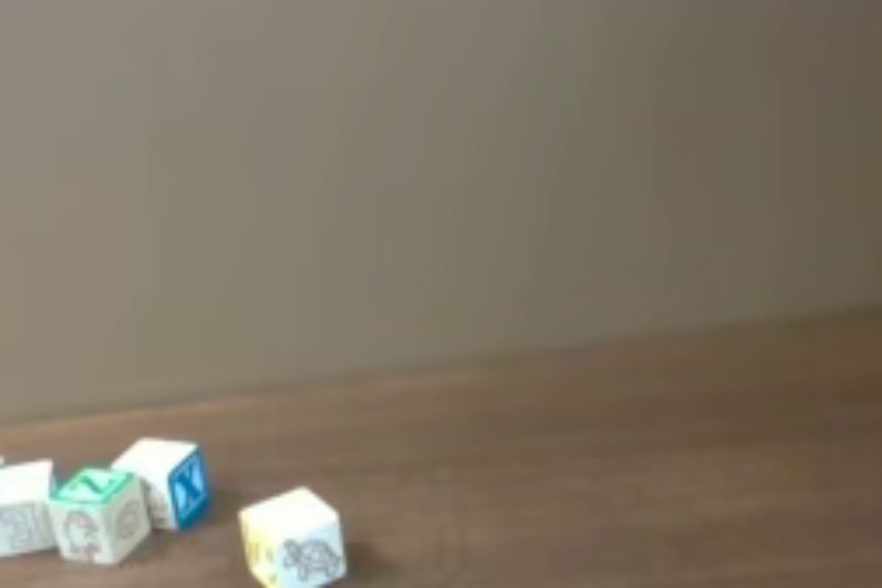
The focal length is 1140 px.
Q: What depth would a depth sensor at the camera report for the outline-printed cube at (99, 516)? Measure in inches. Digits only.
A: 19.0
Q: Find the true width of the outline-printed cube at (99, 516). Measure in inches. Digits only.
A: 1.6
